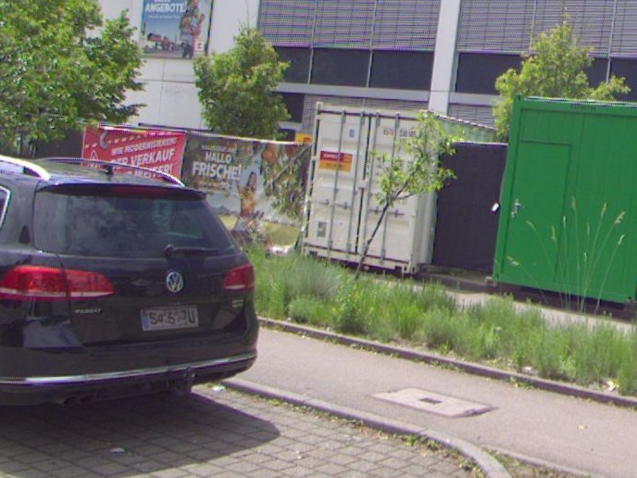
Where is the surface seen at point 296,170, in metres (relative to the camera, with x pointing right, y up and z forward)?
(-0.34, 1.17, 17.00)

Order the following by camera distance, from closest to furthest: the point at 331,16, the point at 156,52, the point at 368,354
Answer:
the point at 368,354 → the point at 331,16 → the point at 156,52

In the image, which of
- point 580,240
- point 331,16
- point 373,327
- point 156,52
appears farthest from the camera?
point 156,52

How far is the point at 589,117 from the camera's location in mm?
12957

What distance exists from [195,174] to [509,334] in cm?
1148

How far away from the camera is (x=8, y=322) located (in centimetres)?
506

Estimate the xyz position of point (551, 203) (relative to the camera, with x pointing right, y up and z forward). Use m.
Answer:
(3.42, 0.51, 13.31)

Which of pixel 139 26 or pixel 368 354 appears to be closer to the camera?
pixel 368 354

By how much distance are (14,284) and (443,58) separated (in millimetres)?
22120

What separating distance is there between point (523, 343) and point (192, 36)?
27.2 meters

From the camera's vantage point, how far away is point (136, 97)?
35.3 m

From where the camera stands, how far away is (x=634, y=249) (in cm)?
1235

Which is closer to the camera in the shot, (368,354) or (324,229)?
(368,354)

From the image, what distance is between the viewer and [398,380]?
7248 mm

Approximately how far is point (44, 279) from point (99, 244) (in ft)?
1.10

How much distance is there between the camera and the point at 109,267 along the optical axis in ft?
17.2

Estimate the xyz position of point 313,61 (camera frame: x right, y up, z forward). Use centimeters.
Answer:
(-6, 537, 2973)

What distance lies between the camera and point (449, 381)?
7.40 metres

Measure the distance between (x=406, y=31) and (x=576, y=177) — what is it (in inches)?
589

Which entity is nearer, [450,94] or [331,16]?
[450,94]

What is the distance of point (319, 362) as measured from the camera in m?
7.80

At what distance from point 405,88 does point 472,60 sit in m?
2.34

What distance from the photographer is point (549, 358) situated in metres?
7.51
